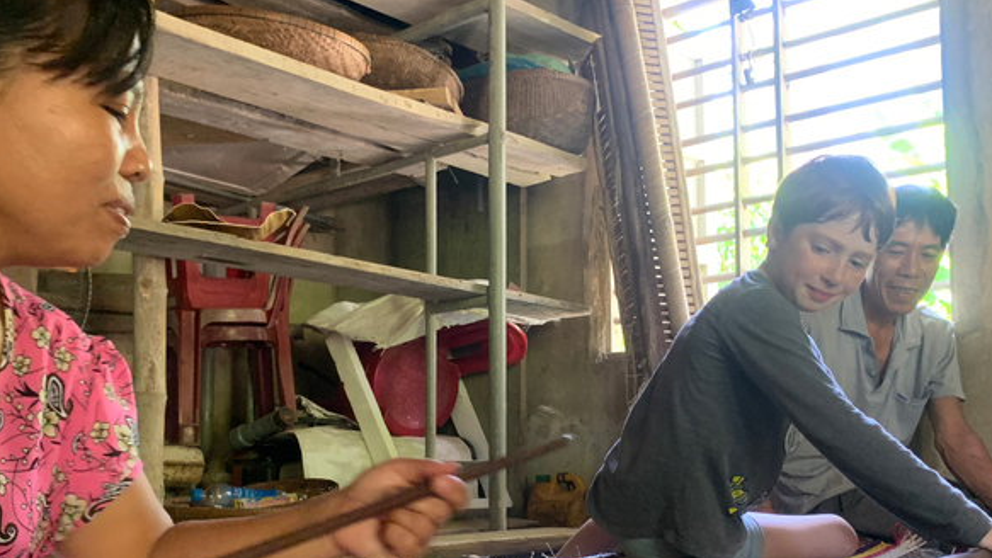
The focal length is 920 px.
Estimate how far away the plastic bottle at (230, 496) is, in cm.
310.5
